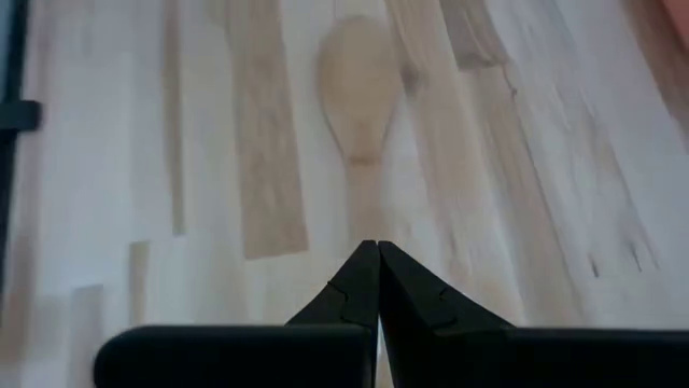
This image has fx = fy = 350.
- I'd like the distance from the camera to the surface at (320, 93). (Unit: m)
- Approximately 0.275 metres.
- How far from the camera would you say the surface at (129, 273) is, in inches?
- Approximately 10.0 inches.
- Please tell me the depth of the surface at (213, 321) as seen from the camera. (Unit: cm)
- Approximately 23.8 centimetres.
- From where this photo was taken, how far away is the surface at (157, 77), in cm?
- Approximately 29.5 centimetres.
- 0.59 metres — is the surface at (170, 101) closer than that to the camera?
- Yes.
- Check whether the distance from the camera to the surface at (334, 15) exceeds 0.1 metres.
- Yes.
